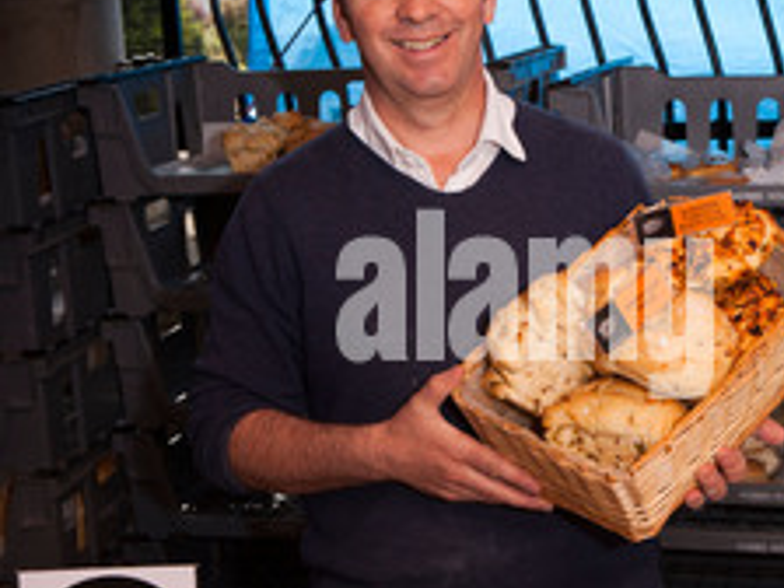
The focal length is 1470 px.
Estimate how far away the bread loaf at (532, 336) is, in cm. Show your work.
Endpoints: (540, 276), (538, 420)
Real span ≈ 14.0 cm
Span in the image = √((540 − 538)² + (420 − 276)²) = 144 px
Distance from the camera = focal length × real span / span in the image = 1470 × 14.0 / 144 = 142.9 cm
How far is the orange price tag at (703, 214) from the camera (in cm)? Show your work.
Endpoints: (672, 222), (736, 210)
Real span ≈ 6.7 cm
Span in the image = √((736 − 672)² + (222 − 210)²) = 65 px
Distance from the camera = focal length × real span / span in the image = 1470 × 6.7 / 65 = 151.5 cm
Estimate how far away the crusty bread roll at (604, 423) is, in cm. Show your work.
Endpoints: (542, 436), (685, 407)
Real span ≈ 13.6 cm
Span in the image = √((685 − 542)² + (436 − 407)²) = 146 px
Distance from the camera = focal length × real span / span in the image = 1470 × 13.6 / 146 = 136.9 cm
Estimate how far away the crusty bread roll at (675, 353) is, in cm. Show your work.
Endpoints: (596, 352), (736, 352)
Real span ≈ 12.9 cm
Span in the image = 736 − 596 = 140 px
Distance from the camera = focal length × real span / span in the image = 1470 × 12.9 / 140 = 135.4 cm
